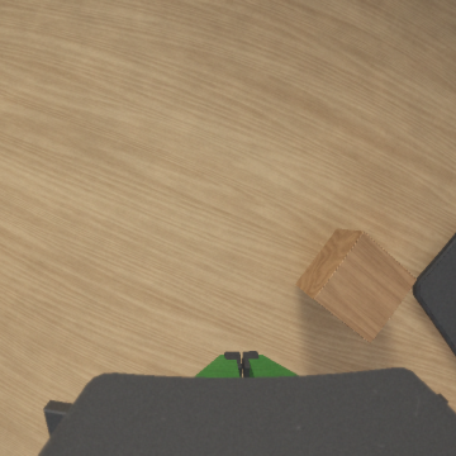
the cube vertical alignment error from the gripper axis, hand camera - up by 24 mm
the cube side relative to gripper (left/right) - right
the point at column 55, row 3 offset left or right of the jaws - left by 132 mm
gripper-frame in-plane fingertip move to the point at column 270, row 272 - right by 23 mm, then up by 21 mm
